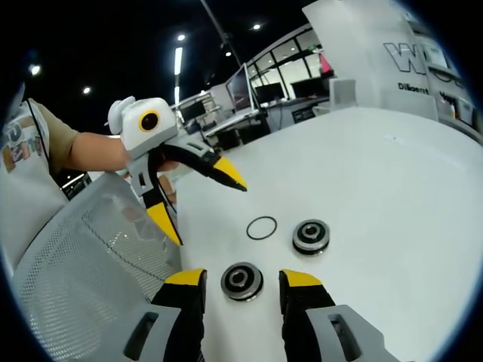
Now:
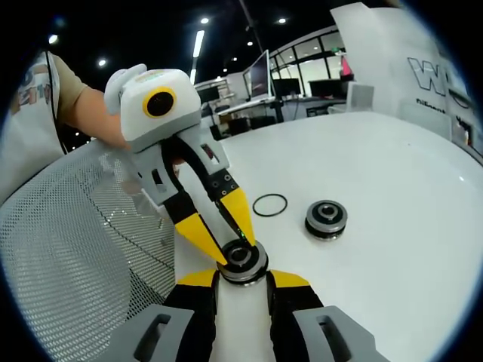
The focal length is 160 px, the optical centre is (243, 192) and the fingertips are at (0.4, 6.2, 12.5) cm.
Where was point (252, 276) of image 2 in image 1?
[253, 291]
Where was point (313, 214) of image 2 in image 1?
[298, 235]
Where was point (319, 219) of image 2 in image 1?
[304, 240]
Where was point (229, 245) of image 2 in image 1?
[229, 269]
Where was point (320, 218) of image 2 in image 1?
[304, 238]
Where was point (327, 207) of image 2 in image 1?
[310, 227]
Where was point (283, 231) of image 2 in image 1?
[274, 252]
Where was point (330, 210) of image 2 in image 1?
[312, 230]
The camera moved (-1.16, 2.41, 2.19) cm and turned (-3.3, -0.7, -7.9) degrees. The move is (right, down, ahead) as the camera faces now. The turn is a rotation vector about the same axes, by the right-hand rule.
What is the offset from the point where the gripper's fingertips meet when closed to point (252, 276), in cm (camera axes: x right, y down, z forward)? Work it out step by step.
Match in image 1: (253, 291)
Lens distortion: too large to triangulate
Depth by eye ≈ 11.0 cm
Right of the camera ≈ 0.7 cm
Down from the camera ≈ 6.4 cm
Offset = (right, down, depth) - fingertips = (0.7, 6.4, 11.0) - (0.4, 6.2, 12.5) = (0.3, 0.2, -1.5) cm
Between the fingers? yes
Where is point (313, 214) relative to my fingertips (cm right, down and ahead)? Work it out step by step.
Match in image 1: (298, 235)
Lens distortion: too large to triangulate
Depth by eye ≈ 14.2 cm
Right of the camera ≈ 6.7 cm
Down from the camera ≈ 2.2 cm
Offset = (right, down, depth) - fingertips = (6.7, 2.2, 14.2) - (0.4, 6.2, 12.5) = (6.3, -4.0, 1.7) cm
Between the fingers? no
